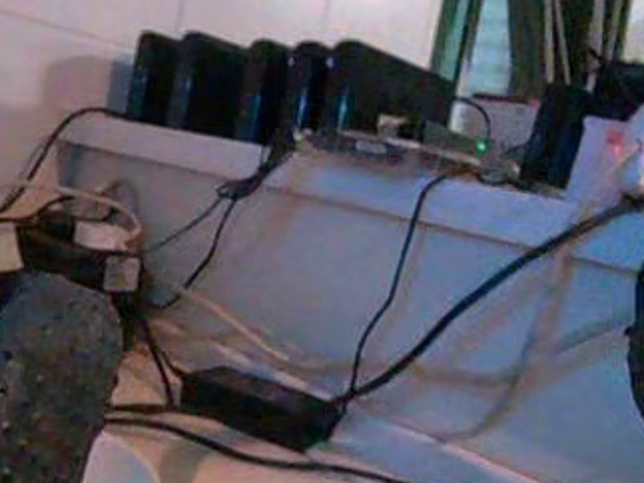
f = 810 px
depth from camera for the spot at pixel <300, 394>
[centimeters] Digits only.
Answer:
68.3
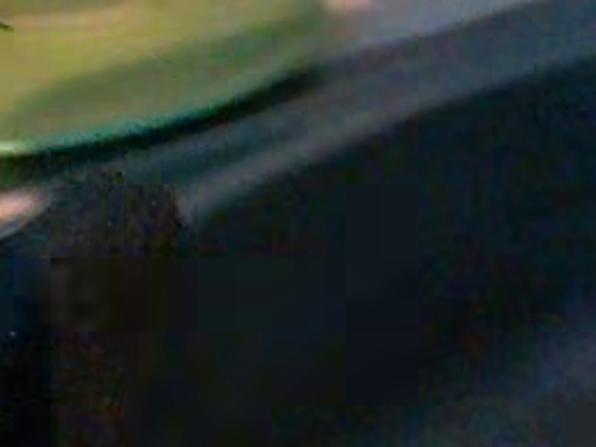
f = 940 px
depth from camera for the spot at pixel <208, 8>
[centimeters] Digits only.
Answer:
32.1
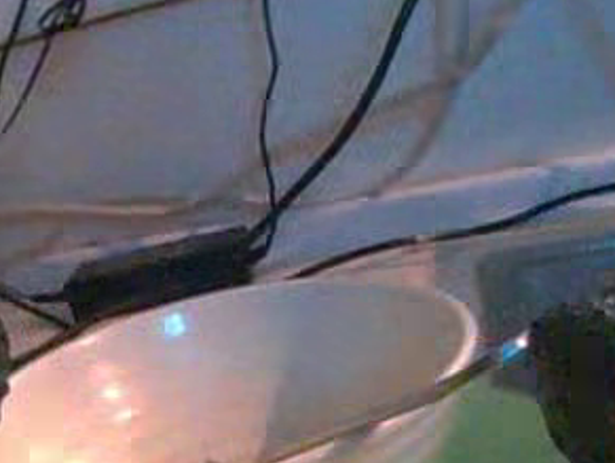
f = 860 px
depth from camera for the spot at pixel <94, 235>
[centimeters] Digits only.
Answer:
63.1
